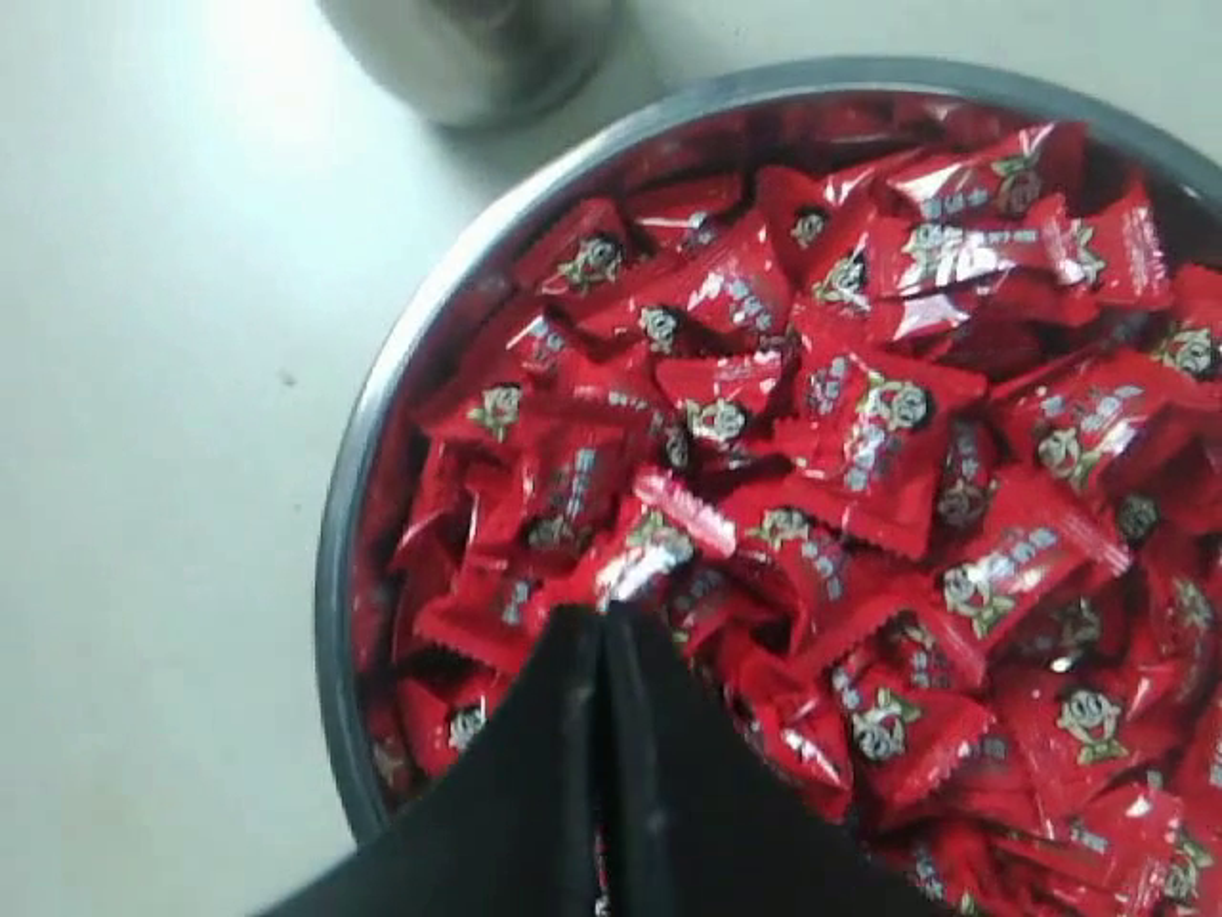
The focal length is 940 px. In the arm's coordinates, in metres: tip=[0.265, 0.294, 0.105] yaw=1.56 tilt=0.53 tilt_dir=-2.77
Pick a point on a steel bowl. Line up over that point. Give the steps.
Steel bowl: pixel (745, 119)
Spot straight below the gripper: (682, 618)
Error right in the image ~ 0.014 m
Error up in the image ~ 0.114 m
Image right, in the arm's axes = (cos(yaw), sin(yaw)) = (cos(1.56), sin(1.56)) = (0.011, 1.000)
Image up, in the arm's axes = (-sin(yaw), cos(yaw)) = (-1.000, 0.011)
Move = error right * image right + error up * image up = 0.014 * (0.011, 1.000) + 0.114 * (-1.000, 0.011) = (-0.114, 0.015) m
Goal = tip + move = (0.265, 0.294) + (-0.114, 0.015) = (0.151, 0.309) m
Length of the move = sqrt((-0.114)**2 + 0.015**2) = 0.115 m
Lined up to begin with (within 0.02 m)? 0.115 >= 0.02, so no
